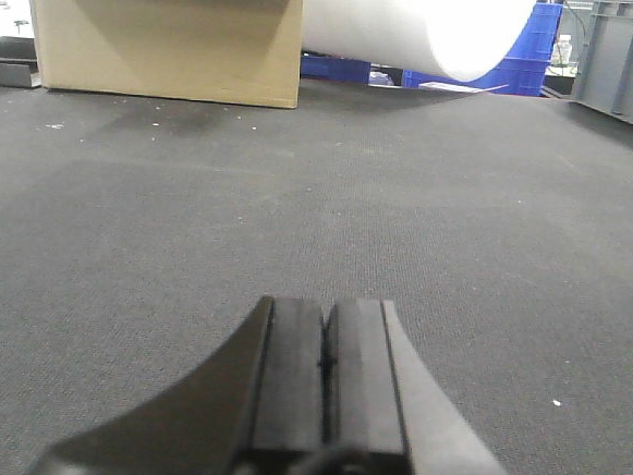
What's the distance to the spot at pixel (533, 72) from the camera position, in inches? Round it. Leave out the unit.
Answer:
60
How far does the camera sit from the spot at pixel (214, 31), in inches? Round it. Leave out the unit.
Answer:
36
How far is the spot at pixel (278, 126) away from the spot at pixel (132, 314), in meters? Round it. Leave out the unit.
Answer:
0.55
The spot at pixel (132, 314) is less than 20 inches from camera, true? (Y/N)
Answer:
Y.
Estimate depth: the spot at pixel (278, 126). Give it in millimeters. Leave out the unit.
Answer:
850
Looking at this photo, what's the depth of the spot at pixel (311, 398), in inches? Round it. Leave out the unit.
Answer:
3
